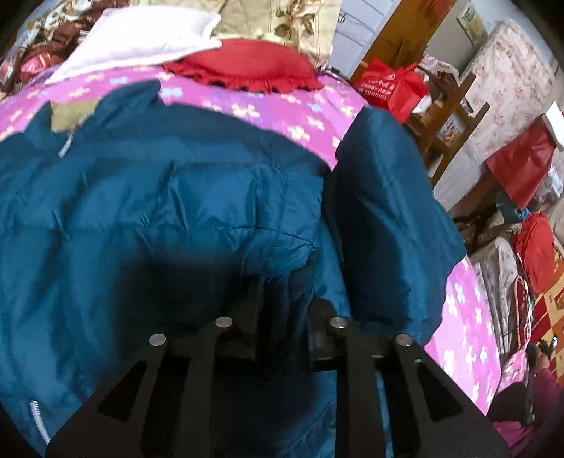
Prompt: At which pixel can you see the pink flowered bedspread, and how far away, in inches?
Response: <268, 109>, 13 inches

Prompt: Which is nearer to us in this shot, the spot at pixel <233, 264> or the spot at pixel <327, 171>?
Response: the spot at pixel <233, 264>

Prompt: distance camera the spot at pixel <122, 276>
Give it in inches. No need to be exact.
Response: 4 inches

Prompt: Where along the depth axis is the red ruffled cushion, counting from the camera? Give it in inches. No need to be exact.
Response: 14 inches

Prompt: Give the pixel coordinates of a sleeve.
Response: <388, 218>

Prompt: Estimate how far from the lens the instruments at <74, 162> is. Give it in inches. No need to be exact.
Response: not in the image

